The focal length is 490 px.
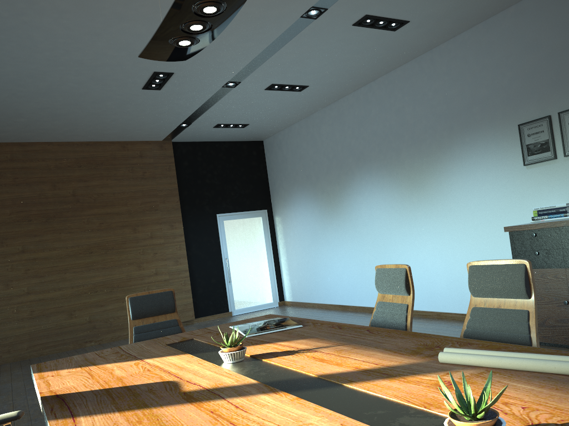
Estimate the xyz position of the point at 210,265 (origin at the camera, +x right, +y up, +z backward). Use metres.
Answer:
(-1.52, -0.63, -10.17)

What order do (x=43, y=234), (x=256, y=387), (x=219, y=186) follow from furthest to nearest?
(x=219, y=186) → (x=43, y=234) → (x=256, y=387)

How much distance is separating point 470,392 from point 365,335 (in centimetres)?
148

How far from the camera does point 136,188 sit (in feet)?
31.0

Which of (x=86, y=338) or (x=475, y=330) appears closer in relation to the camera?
(x=475, y=330)

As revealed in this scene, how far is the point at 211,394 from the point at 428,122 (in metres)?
5.83

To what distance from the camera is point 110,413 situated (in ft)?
6.27

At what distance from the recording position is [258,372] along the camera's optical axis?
7.39ft

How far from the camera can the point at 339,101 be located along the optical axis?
8527 mm

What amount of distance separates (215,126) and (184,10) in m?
6.96

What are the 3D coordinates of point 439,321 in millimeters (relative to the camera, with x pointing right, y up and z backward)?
(2147, -1199, -6829)

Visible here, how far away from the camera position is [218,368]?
241cm

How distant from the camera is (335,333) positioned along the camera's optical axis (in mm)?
2914

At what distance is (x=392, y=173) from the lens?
7.58 meters

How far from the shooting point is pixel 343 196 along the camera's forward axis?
28.6 feet

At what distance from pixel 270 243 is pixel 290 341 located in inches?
317

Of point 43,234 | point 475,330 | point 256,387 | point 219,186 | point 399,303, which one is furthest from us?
point 219,186

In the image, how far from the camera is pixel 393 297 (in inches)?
134

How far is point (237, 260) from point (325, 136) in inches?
130

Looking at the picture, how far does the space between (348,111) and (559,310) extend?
4.85 m

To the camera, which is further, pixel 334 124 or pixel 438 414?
pixel 334 124

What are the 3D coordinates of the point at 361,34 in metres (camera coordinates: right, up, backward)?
(0.91, 2.40, -5.85)

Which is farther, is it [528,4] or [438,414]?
[528,4]
